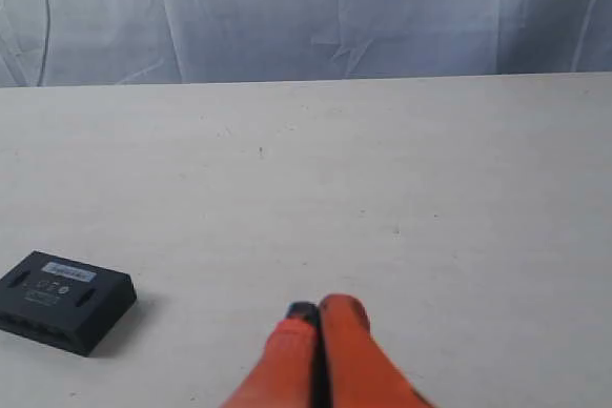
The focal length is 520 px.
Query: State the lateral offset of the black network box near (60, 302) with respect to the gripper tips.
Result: Left 16.0 centimetres.
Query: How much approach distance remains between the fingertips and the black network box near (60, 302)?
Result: 18.8 centimetres.
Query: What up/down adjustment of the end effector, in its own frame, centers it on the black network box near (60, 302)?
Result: Down 10.1 centimetres.
